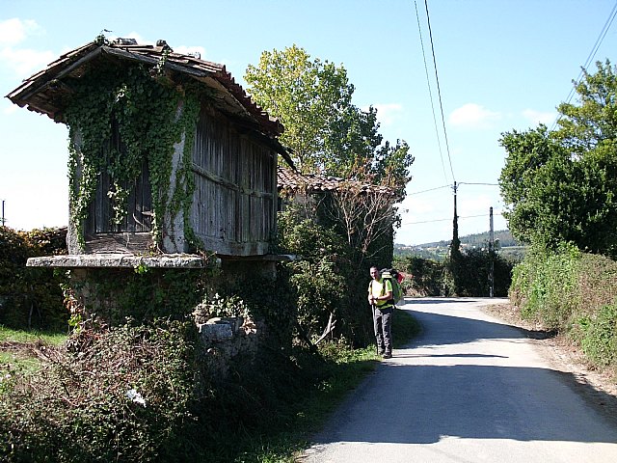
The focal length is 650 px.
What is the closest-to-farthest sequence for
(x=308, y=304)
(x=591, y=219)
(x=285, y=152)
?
1. (x=285, y=152)
2. (x=308, y=304)
3. (x=591, y=219)

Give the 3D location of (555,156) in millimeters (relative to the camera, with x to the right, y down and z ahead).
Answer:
(8624, -2606, 22656)

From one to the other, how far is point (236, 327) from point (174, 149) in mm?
2766

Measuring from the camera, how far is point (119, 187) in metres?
8.02

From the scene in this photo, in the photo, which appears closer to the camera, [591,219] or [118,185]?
[118,185]

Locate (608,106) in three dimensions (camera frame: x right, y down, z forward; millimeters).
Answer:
(13867, -5765, 30000)

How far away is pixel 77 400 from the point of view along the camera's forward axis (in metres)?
6.11

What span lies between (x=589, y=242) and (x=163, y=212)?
57.9 feet

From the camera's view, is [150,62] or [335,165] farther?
[335,165]

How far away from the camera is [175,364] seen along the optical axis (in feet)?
23.0

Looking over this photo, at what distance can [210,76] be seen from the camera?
7.66 m

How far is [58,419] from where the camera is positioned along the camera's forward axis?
576 cm

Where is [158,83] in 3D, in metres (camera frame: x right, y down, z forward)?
(-1.82, -1.79, 7.87)

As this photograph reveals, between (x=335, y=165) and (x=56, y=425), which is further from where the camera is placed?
(x=335, y=165)

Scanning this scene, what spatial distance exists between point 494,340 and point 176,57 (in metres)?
13.0

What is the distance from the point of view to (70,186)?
27.2ft

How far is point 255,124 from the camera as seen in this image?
33.4 ft

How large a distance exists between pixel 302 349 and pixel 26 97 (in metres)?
6.65

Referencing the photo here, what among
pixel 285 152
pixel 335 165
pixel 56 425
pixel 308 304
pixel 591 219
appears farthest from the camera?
pixel 335 165

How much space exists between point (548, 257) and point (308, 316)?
9.81 m

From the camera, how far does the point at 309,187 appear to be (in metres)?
18.4

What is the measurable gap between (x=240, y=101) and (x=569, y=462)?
5949 mm

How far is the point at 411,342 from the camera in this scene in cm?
1738
